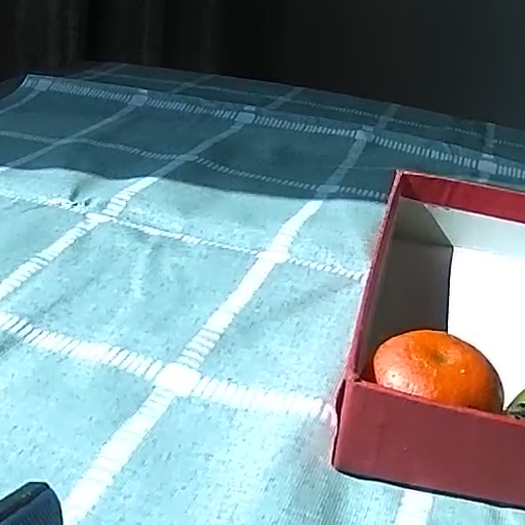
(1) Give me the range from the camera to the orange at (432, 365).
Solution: 21.1 cm.
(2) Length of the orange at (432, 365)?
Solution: 3.8 cm.
